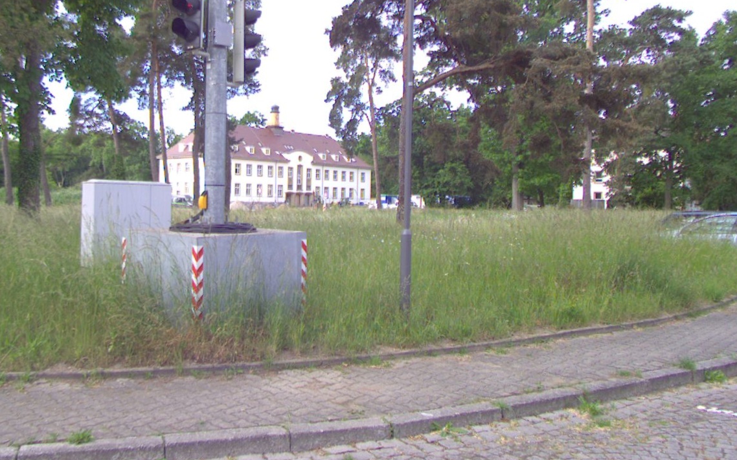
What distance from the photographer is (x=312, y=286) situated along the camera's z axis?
7336 millimetres

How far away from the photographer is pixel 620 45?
203ft

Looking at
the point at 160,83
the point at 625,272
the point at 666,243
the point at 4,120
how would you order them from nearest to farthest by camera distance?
1. the point at 625,272
2. the point at 666,243
3. the point at 4,120
4. the point at 160,83

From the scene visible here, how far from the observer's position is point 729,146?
72.5m

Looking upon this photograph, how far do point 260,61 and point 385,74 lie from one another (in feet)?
230

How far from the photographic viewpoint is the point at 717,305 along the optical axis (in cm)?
997

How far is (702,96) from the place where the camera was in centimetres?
8223

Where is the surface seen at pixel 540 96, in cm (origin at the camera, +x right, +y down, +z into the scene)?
(516, -396, 2075)

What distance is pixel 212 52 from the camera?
6419mm

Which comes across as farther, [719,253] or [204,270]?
[719,253]

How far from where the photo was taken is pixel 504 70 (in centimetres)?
2150

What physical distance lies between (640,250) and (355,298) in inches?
190

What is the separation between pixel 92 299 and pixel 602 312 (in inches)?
234

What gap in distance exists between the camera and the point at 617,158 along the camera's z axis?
213 feet

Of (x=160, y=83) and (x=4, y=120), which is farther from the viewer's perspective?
(x=160, y=83)

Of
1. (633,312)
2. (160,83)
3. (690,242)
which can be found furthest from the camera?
(160,83)

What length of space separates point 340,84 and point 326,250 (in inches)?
2448

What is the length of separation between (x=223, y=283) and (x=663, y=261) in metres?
6.89

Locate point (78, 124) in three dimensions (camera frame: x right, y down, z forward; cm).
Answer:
(-2515, -878, 5229)

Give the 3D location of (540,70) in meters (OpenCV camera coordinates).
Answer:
(4.33, -3.98, 17.36)

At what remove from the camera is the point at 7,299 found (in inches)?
210

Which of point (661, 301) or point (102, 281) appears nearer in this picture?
point (102, 281)

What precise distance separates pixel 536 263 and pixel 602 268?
2.78 feet
